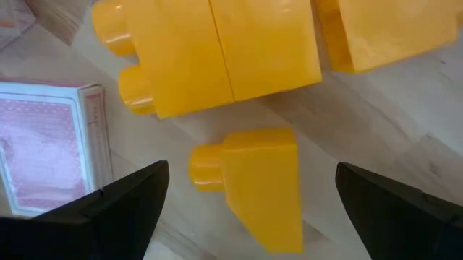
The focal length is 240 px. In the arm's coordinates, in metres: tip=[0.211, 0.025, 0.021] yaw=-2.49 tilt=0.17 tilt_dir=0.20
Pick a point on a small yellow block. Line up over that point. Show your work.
Small yellow block: pixel (252, 180)
Where the gripper would land: (255, 164)
Error right in the image ≈ -0.001 m
Error up in the image ≈ -0.008 m
Image right, in the arm's axes = (cos(yaw), sin(yaw)) = (cos(-2.49), sin(-2.49)) = (-0.795, -0.606)
Image up, in the arm's axes = (-sin(yaw), cos(yaw)) = (0.606, -0.795)
Move = error right * image right + error up * image up = -0.001 * (-0.795, -0.606) + (-0.008) * (0.606, -0.795) = (-0.004, 0.007) m
New position = tip + move = (0.211, 0.025) + (-0.004, 0.007) = (0.207, 0.032) m
Length of the move = sqrt((-0.004)^2 + 0.007^2) = 0.008 m
Lined up already (within 0.02 m)? 0.008 < 0.02, so yes
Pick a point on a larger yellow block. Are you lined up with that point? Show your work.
Larger yellow block: pixel (210, 53)
Where the gripper would land: (255, 164)
Error right in the image ≈ -0.021 m
Error up in the image ≈ 0.053 m
Image right, in the arm's axes = (cos(yaw), sin(yaw)) = (cos(-2.49), sin(-2.49)) = (-0.795, -0.606)
Image up, in the arm's axes = (-sin(yaw), cos(yaw)) = (0.606, -0.795)
Move = error right * image right + error up * image up = -0.021 * (-0.795, -0.606) + 0.053 * (0.606, -0.795) = (0.049, -0.029) m
New position = tip + move = (0.211, 0.025) + (0.049, -0.029) = (0.260, -0.004) m
Length of the move = sqrt(0.049^2 + (-0.029)^2) = 0.057 m
Lined up (within 0.02 m)? 0.057 >= 0.02, so no
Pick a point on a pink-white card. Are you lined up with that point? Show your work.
Pink-white card: pixel (43, 156)
Where the gripper would land: (255, 164)
Error right in the image ≈ -0.130 m
Error up in the image ≈ -0.007 m (as if seen from straight overhead; perspective puts the point's pixel above the landing spot)
Image right, in the arm's axes = (cos(yaw), sin(yaw)) = (cos(-2.49), sin(-2.49)) = (-0.795, -0.606)
Image up, in the arm's axes = (-sin(yaw), cos(yaw)) = (0.606, -0.795)
Move = error right * image right + error up * image up = -0.130 * (-0.795, -0.606) + (-0.007) * (0.606, -0.795) = (0.099, 0.084) m
New position = tip + move = (0.211, 0.025) + (0.099, 0.084) = (0.310, 0.109) m
Length of the move = sqrt(0.099^2 + 0.084^2) = 0.130 m
Lined up (within 0.02 m)? 0.130 >= 0.02, so no
